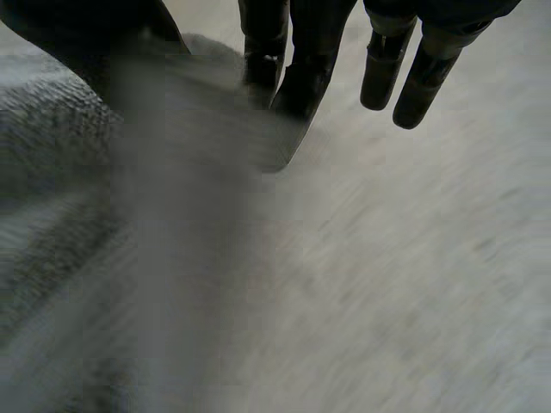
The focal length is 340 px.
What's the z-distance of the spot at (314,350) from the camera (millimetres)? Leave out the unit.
500
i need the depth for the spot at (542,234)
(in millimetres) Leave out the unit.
577
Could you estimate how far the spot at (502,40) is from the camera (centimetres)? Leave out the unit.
71.8
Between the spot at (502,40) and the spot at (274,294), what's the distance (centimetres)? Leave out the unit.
71.8
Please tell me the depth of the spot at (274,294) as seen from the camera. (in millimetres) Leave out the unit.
522
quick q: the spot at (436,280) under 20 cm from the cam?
No.
